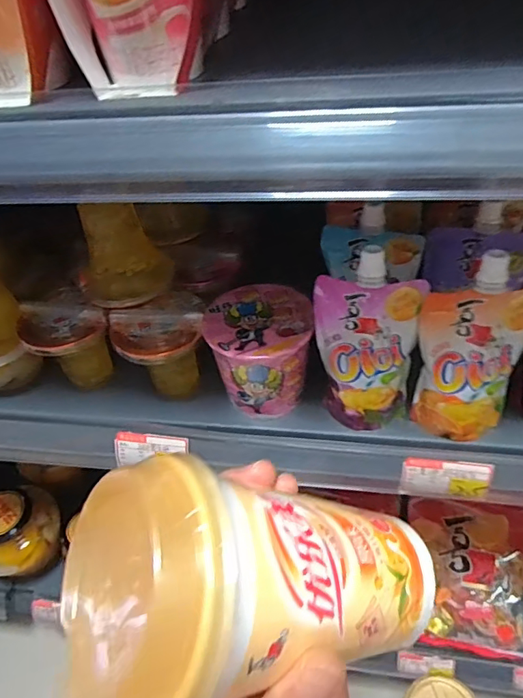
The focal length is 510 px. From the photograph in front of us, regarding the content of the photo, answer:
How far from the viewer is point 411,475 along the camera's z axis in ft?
1.451

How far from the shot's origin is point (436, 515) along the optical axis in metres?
0.700

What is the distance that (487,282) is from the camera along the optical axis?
346mm

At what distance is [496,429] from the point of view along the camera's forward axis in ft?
1.464

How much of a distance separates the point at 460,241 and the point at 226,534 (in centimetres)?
35.3

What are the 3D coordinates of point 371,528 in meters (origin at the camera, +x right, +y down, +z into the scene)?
(0.045, 0.074, 0.208)

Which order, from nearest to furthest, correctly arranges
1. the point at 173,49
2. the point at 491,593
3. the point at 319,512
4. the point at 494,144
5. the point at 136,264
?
the point at 319,512 < the point at 494,144 < the point at 173,49 < the point at 136,264 < the point at 491,593

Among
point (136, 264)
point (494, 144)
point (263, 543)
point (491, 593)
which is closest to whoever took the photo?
point (263, 543)

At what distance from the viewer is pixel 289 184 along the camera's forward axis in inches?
11.15

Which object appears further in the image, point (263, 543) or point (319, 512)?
point (319, 512)

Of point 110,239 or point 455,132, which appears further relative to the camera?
point 110,239

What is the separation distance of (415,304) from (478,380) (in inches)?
3.14

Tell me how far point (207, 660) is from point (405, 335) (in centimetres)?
30.2

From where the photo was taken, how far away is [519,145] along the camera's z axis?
0.803ft

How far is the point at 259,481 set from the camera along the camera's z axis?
0.210 m

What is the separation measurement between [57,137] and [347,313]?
0.227 metres

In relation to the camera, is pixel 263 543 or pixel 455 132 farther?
pixel 455 132

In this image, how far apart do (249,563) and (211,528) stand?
17mm

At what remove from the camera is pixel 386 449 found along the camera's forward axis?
44.8 cm

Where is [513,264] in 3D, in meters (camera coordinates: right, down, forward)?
(0.208, -0.070, 0.420)

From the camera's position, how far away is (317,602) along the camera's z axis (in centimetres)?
16.8

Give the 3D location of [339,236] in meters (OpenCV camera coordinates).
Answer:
(0.067, -0.096, 0.436)

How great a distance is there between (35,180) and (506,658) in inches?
29.79
